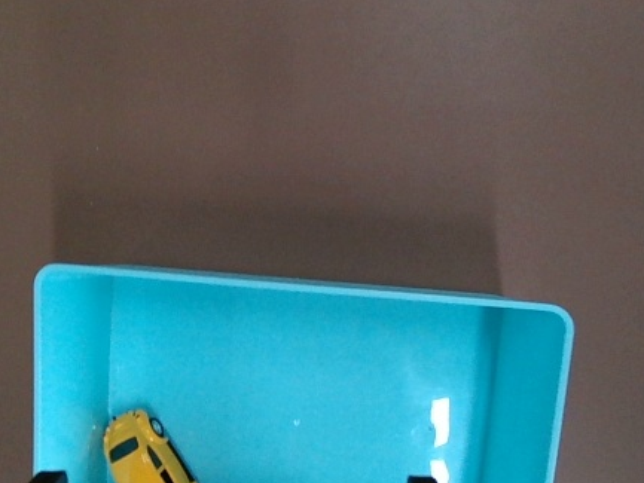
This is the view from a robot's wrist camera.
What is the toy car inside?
The toy car is inside a blue plastic bin.
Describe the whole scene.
A bright blue rectangular bin sits on a plain brown surface, with its lower part cut off by the edge of the photo. A yellow toy car lies in the bin's left side, and light reflects off the bin's shiny floor on the right. Small dark tips, likely the gripper's, show at the bottom edge.
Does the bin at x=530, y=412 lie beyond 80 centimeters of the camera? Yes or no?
no
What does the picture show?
It shows a yellow toy car in a blue bin on a brown surface.
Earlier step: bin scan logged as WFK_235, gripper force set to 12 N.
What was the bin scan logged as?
The bin scan was logged as WFK_235.
